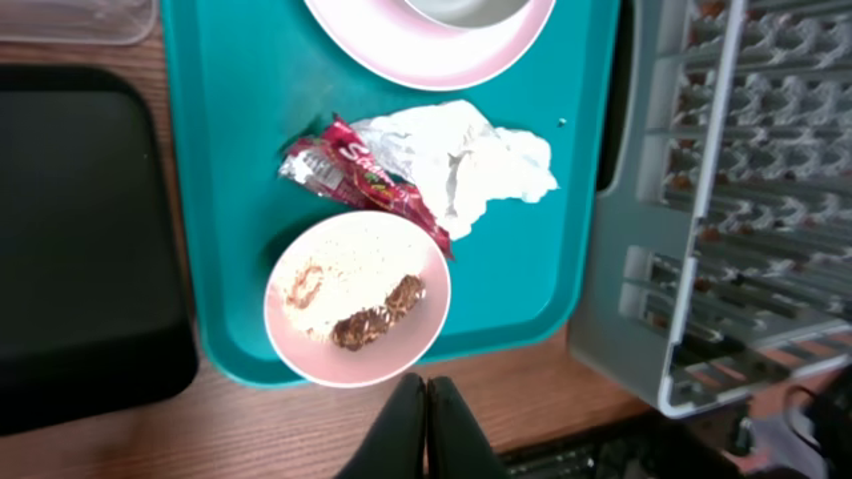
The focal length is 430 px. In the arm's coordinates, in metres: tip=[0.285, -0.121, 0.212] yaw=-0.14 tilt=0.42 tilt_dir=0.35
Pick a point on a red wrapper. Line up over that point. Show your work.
Red wrapper: pixel (329, 161)
Going straight down, the gripper lands at: (316, 224)
Offset right in the image ≈ 0.010 m
Offset up in the image ≈ 0.035 m
Image right, in the arm's axes = (cos(yaw), sin(yaw)) = (cos(-0.14), sin(-0.14)) = (0.990, -0.140)
Image up, in the arm's axes = (-sin(yaw), cos(yaw)) = (0.140, 0.990)
Move = offset right × image right + offset up × image up = 0.010 × (0.990, -0.140) + 0.035 × (0.140, 0.990) = (0.015, 0.033) m
Target = tip + move = (0.285, -0.121) + (0.015, 0.033) = (0.300, -0.088) m
Length of the move = √(0.015² + 0.033²) = 0.036 m
Lined up before moving (within 0.02 m)? 0.036 ≥ 0.02, so no
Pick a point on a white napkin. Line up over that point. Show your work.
White napkin: pixel (471, 164)
Going straight down, the gripper lands at: (316, 224)
Offset right in the image ≈ 0.111 m
Offset up in the image ≈ 0.031 m
Image right, in the arm's axes = (cos(yaw), sin(yaw)) = (cos(-0.14), sin(-0.14)) = (0.990, -0.140)
Image up, in the arm's axes = (-sin(yaw), cos(yaw)) = (0.140, 0.990)
Move = offset right × image right + offset up × image up = 0.111 × (0.990, -0.140) + 0.031 × (0.140, 0.990) = (0.114, 0.015) m
Target = tip + move = (0.285, -0.121) + (0.114, 0.015) = (0.399, -0.106) m
Length of the move = √(0.114² + 0.015²) = 0.115 m
Lined up before moving (within 0.02 m)? 0.115 ≥ 0.02, so no
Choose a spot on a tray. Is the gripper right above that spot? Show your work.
Tray: pixel (264, 75)
Going straight down, the gripper lands at: (316, 224)
Offset right in the image ≈ -0.022 m
Offset up in the image ≈ 0.086 m
Image right, in the arm's axes = (cos(yaw), sin(yaw)) = (cos(-0.14), sin(-0.14)) = (0.990, -0.140)
Image up, in the arm's axes = (-sin(yaw), cos(yaw)) = (0.140, 0.990)
Move = offset right × image right + offset up × image up = -0.022 × (0.990, -0.140) + 0.086 × (0.140, 0.990) = (-0.010, 0.088) m
Target = tip + move = (0.285, -0.121) + (-0.010, 0.088) = (0.275, -0.033) m
Length of the move = √((-0.010)² + 0.088²) = 0.089 m
Lined up (within 0.02 m)? 0.089 ≥ 0.02, so no
